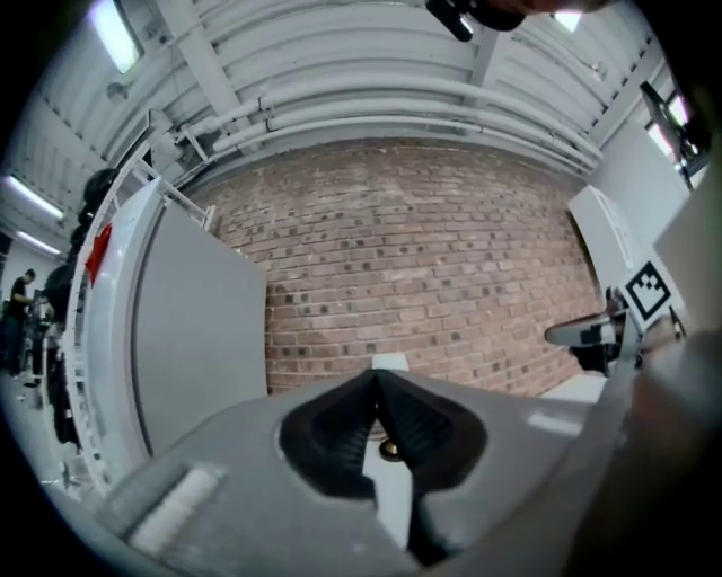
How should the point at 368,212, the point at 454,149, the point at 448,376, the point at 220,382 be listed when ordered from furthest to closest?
the point at 454,149, the point at 368,212, the point at 448,376, the point at 220,382

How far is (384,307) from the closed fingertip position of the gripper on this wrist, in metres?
0.590

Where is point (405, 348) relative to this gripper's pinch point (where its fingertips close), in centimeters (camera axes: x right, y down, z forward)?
(14.2, 20.3, 53.9)

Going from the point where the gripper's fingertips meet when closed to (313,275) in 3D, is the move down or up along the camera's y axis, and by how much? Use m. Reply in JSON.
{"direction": "up", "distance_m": 0.096}

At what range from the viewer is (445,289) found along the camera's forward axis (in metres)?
0.706

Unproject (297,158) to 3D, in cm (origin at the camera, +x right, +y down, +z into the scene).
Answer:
(-49.6, -88.9, 97.9)

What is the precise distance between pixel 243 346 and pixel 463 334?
83.6cm

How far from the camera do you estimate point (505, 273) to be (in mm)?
715

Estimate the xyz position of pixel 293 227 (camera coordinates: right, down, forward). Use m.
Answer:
(-0.385, -0.301, 0.816)

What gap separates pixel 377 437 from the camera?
545 millimetres

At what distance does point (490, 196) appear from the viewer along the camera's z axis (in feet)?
2.761

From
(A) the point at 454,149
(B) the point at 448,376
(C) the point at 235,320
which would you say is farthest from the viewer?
(A) the point at 454,149

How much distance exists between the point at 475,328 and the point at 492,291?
20.1 centimetres

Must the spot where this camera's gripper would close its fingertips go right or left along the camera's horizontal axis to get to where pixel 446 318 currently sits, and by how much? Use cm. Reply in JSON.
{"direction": "right", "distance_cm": 32.0}

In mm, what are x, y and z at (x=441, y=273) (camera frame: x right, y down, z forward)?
(329, -52, 725)

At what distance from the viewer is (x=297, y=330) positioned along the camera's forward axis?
2.234ft

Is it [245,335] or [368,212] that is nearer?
[245,335]

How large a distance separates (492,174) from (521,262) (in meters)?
0.672

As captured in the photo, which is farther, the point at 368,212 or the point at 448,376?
the point at 368,212

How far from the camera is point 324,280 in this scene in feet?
2.411

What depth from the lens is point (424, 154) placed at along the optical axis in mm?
942

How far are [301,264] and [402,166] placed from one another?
833 millimetres

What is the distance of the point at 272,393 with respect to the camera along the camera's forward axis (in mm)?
607

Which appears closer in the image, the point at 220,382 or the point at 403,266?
the point at 220,382

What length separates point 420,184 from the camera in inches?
34.13

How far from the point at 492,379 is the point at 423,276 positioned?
55.8 centimetres

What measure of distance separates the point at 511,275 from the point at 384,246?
2.184ft
